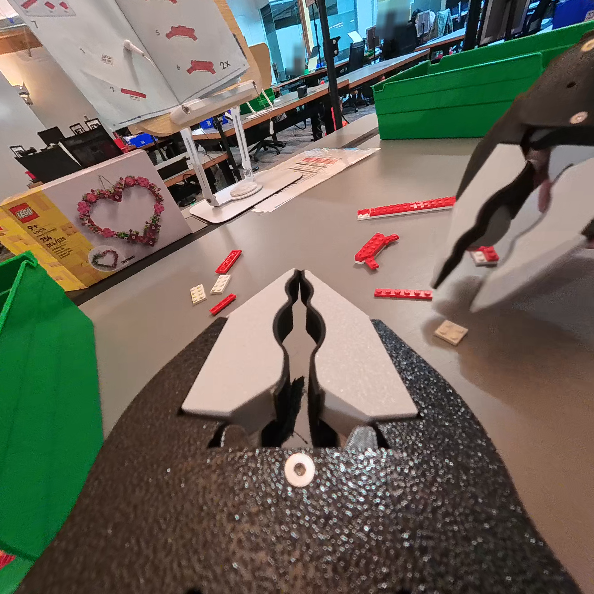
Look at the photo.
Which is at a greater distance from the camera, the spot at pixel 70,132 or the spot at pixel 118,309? spot at pixel 70,132
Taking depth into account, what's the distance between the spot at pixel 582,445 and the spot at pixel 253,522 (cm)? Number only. 18
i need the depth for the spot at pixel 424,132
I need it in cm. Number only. 50
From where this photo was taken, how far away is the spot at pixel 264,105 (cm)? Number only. 189
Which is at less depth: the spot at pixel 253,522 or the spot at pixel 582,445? spot at pixel 253,522
